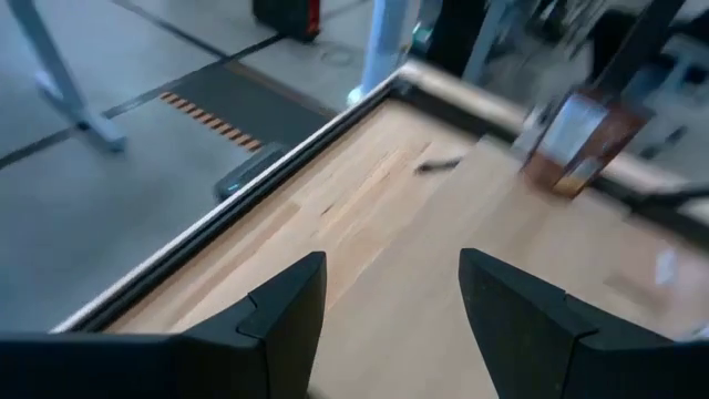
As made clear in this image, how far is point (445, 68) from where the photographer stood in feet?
7.754

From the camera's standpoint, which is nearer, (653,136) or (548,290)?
(548,290)

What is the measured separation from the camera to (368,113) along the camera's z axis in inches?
29.06

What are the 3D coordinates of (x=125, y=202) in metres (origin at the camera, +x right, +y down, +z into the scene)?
(-0.942, -0.001, 1.452)

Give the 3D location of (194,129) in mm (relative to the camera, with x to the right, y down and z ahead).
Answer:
(-806, -365, 1777)

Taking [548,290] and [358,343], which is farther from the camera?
[358,343]

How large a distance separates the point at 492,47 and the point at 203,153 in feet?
5.742

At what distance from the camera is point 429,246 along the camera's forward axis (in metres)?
0.357

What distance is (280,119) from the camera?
1.900 meters

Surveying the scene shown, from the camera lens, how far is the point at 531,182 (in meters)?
0.440

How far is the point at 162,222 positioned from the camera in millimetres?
1409

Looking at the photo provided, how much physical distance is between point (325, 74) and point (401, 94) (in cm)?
159.0

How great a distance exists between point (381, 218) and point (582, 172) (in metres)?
0.275

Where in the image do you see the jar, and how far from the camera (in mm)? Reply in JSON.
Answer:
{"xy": [576, 140], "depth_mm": 390}

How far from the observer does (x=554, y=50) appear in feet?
8.864

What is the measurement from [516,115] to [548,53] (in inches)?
92.08

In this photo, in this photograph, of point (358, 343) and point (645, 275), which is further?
point (645, 275)

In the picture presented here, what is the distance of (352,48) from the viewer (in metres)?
2.502
